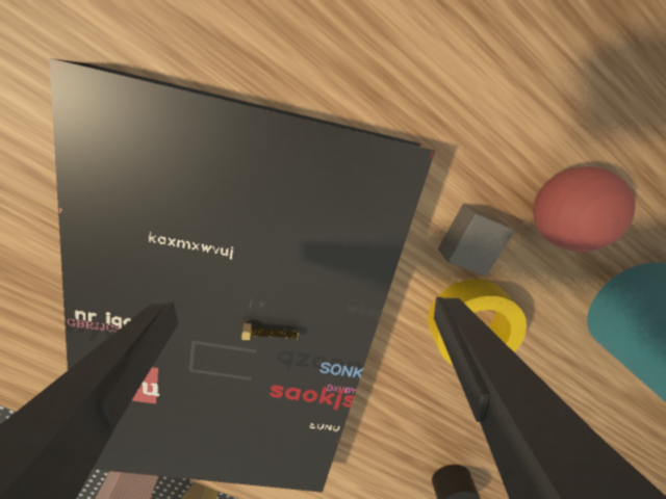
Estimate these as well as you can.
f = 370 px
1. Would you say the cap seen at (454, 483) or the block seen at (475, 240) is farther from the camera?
cap
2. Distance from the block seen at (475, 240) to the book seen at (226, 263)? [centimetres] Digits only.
12.0
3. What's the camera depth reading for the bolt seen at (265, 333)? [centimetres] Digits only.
18.3
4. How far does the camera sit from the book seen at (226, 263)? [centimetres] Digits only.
17.3
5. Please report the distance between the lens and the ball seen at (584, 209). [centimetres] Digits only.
15.7
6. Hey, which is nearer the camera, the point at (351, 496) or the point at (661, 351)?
point at (661, 351)
